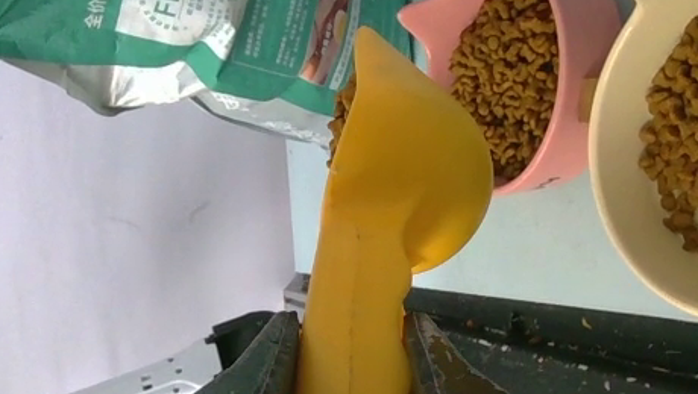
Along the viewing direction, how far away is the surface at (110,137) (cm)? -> 86.7 centimetres.
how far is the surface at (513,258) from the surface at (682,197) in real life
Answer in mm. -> 164 millimetres.
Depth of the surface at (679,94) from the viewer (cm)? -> 26.4 centimetres.
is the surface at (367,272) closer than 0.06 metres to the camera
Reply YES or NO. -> NO.
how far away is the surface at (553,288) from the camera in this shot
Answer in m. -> 0.385 metres.
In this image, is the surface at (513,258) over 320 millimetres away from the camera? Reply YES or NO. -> YES.
